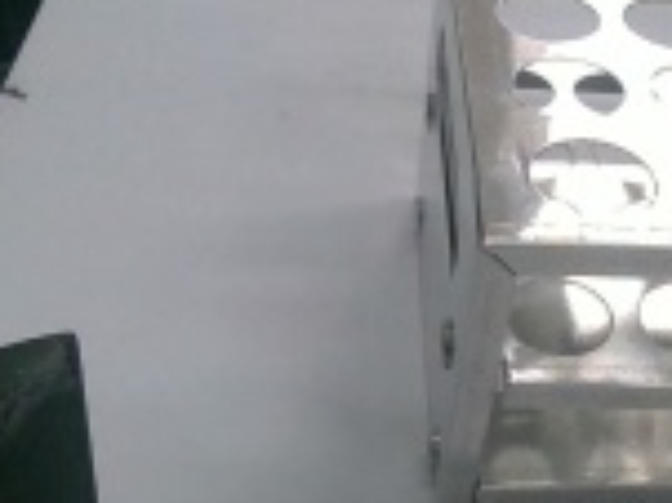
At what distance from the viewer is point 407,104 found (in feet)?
0.96

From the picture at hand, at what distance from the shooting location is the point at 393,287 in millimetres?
233

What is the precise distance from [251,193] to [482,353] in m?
0.12

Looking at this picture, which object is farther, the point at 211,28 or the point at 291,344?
the point at 211,28

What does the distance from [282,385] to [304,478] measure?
0.99 inches

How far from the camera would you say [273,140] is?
0.911 ft

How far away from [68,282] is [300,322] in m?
0.06

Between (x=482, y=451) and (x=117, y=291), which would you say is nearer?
(x=482, y=451)

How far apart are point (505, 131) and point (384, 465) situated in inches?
2.97

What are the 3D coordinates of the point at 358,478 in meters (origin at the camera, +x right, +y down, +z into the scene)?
(0.005, 0.046, 0.190)

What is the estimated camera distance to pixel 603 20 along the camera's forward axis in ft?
0.59

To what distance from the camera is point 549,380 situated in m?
0.15

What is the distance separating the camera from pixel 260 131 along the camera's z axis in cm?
28.0

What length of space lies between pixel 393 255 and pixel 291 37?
107 mm

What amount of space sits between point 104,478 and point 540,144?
106mm

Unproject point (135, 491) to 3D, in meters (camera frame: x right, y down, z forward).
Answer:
(-0.039, 0.047, 0.188)

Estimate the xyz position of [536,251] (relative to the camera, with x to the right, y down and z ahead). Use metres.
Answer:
(0.028, 0.000, 0.135)

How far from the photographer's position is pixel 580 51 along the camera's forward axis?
171mm

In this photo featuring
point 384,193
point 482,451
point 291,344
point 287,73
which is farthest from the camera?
point 287,73

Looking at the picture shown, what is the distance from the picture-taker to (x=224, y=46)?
1.027 ft

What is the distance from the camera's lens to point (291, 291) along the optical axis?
0.23 metres

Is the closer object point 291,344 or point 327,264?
point 291,344

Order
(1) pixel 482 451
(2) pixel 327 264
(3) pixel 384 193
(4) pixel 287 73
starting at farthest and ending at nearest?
1. (4) pixel 287 73
2. (3) pixel 384 193
3. (2) pixel 327 264
4. (1) pixel 482 451
